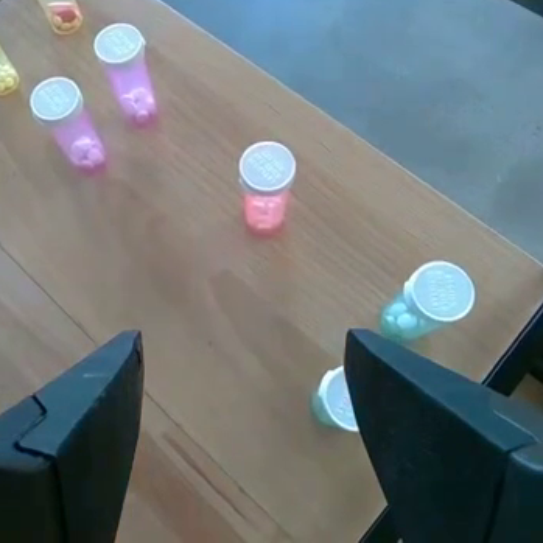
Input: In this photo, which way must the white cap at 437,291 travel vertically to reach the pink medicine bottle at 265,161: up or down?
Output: up
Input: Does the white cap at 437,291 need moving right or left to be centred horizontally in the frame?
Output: left
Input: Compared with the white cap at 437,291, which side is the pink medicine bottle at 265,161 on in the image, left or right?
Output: left
